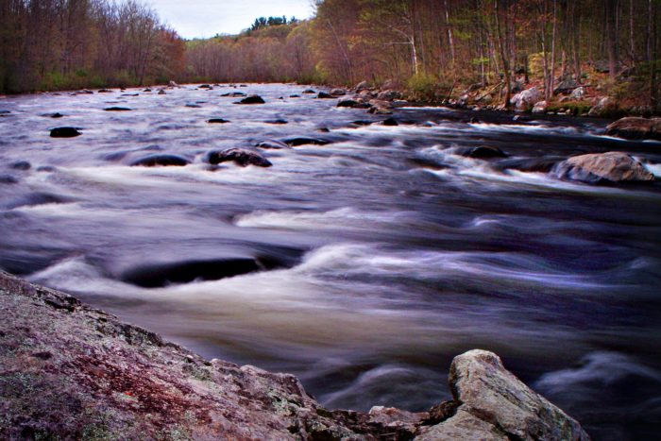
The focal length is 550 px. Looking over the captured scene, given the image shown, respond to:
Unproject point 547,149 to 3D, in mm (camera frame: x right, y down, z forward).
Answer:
(4566, -1492, 11508)

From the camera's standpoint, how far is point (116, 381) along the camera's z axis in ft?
4.03

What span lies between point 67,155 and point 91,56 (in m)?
51.9

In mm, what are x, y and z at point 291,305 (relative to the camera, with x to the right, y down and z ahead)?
(-256, 555, 3566)

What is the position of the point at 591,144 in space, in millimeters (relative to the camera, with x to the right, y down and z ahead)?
(5841, -1690, 12219)

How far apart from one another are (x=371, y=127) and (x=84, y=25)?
46.1 meters

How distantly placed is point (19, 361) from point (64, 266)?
11.1ft

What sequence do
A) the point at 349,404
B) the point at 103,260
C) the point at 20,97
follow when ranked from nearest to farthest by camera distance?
1. the point at 349,404
2. the point at 103,260
3. the point at 20,97

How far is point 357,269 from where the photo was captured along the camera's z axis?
14.3 ft

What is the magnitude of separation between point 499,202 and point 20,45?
112ft

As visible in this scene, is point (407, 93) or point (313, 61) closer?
point (407, 93)

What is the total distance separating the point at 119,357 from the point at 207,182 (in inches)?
267

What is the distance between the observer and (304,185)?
811 centimetres

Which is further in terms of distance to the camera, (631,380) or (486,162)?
(486,162)

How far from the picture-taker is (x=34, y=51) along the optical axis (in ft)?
109

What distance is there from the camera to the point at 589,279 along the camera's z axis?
4277 millimetres

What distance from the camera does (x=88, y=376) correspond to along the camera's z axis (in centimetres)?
120

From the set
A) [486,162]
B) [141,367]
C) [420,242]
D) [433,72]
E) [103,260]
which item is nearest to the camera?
[141,367]

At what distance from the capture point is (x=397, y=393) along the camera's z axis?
248 centimetres

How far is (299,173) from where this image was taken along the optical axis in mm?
8953

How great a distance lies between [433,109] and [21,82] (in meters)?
23.7

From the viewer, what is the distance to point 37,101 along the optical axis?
2452cm

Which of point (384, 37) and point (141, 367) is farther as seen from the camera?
point (384, 37)
